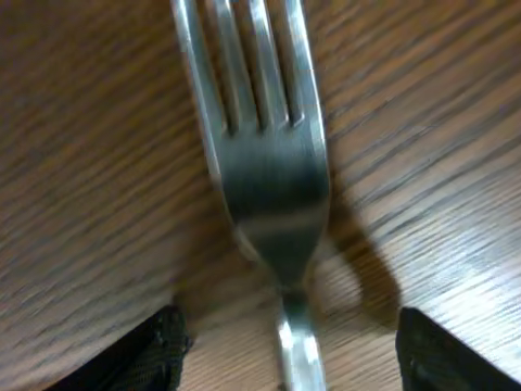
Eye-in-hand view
Q: Tell me how to nudge the arm so it's aiming right at the fork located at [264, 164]. (in mm)
A: 5 to the left and 44 up
